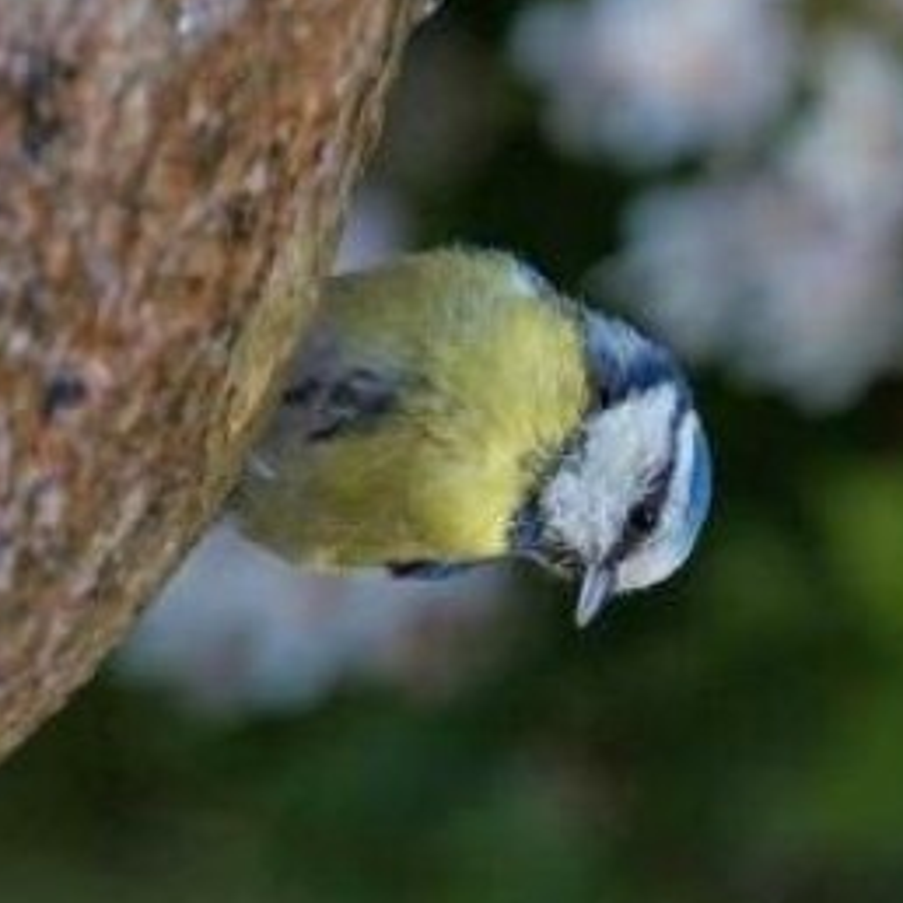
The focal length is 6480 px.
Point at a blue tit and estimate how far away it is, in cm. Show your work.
Location: (477, 432)
Edge pixels: (278, 411), (708, 460)
Size in the image = sqrt((708 - 278)**2 + (460 - 411)**2) = 433 px
Actual size ~ 5.2 cm
Distance from the camera = focal length * actual size / size in the image = 6480 * 5.2 / 433 = 77.8 cm
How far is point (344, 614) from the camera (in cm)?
116.1
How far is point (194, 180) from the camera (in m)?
0.672
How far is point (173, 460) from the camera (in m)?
0.696
